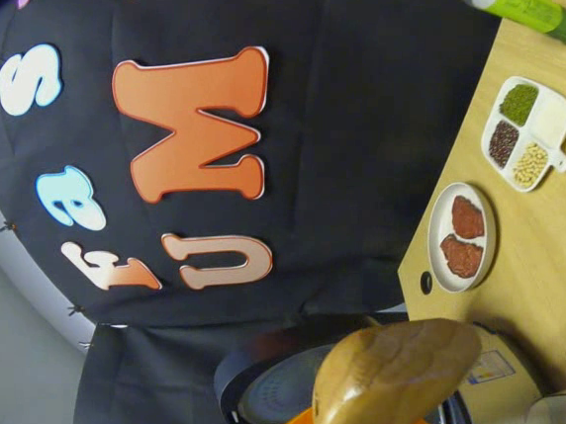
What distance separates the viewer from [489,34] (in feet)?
1.356

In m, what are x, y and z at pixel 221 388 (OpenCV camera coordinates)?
(-0.073, 0.198, 0.275)

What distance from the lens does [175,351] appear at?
113.6cm

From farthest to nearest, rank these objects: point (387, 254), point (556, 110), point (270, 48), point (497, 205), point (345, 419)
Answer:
point (387, 254), point (270, 48), point (497, 205), point (556, 110), point (345, 419)

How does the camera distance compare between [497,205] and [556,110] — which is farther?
[497,205]

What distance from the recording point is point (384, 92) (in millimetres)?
541

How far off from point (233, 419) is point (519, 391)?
1.030ft

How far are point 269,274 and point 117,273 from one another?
48.3cm

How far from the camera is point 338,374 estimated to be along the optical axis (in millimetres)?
74

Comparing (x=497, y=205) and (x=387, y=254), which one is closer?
(x=497, y=205)

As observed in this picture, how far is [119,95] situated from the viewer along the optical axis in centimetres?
54.8

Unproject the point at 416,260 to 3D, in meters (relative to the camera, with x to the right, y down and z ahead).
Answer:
(0.341, 0.138, 0.760)

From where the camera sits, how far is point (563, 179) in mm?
278

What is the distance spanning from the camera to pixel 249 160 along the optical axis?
0.648 m

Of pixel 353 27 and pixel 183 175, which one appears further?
pixel 183 175

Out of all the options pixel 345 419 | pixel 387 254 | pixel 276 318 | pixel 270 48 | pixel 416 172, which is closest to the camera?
pixel 345 419

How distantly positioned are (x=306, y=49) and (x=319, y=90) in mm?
93

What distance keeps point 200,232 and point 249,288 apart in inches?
10.63

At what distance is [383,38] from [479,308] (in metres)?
0.577

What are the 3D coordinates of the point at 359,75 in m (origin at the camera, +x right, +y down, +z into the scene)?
(0.124, -0.287, 0.523)

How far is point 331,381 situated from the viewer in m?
0.076

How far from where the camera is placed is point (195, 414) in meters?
0.935

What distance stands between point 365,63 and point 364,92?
0.065 m
